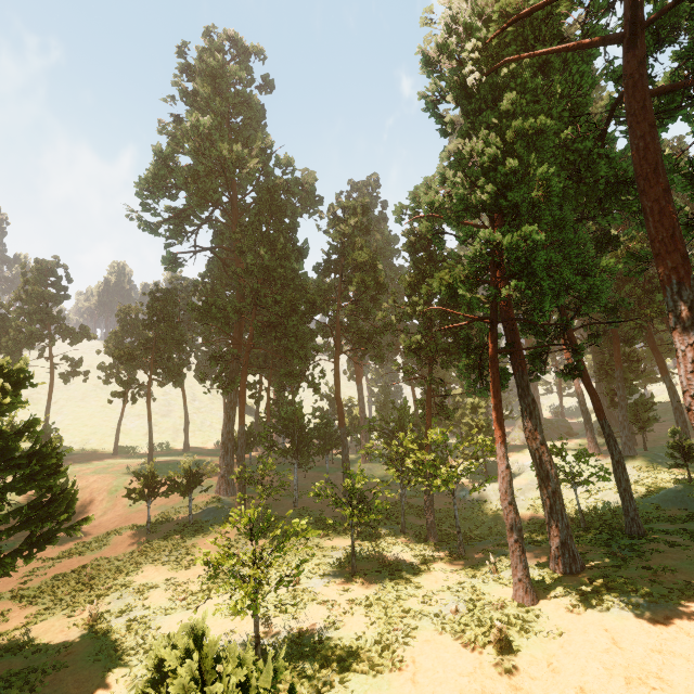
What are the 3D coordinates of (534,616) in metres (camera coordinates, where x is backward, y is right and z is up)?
(-12.84, 6.92, -9.97)

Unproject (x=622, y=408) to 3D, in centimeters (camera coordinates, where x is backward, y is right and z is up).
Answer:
(-3180, 2529, -561)

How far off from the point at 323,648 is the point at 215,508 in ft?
66.8

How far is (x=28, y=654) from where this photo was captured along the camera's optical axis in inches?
515

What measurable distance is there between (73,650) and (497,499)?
3095cm

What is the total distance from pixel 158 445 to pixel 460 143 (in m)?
64.2

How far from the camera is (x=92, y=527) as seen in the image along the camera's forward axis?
1272 inches

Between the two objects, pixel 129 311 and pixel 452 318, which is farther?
pixel 129 311

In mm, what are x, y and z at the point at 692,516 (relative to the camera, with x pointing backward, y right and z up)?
(-20312, 20217, -9934)

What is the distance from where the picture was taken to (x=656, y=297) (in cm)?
2986

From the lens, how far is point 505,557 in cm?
1870

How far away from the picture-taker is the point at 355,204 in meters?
35.3

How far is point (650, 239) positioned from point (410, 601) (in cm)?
1681

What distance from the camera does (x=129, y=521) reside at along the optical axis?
31.7m

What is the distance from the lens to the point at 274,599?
641 inches

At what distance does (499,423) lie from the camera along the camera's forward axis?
605 inches

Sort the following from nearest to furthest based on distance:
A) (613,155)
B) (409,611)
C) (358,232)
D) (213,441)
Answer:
(409,611), (613,155), (358,232), (213,441)

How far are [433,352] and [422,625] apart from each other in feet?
51.3

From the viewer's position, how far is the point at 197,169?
117 ft

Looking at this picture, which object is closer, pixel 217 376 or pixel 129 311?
pixel 217 376

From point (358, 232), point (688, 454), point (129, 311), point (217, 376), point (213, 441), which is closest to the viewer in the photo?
point (688, 454)

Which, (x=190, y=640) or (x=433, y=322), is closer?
(x=190, y=640)

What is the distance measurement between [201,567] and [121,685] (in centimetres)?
850
